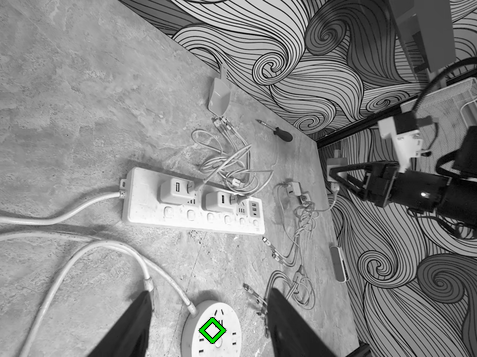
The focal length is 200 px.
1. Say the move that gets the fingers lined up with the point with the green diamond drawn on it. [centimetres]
Right 0.5 cm and down 23.8 cm.
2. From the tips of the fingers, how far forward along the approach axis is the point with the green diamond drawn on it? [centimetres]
11.9 cm.
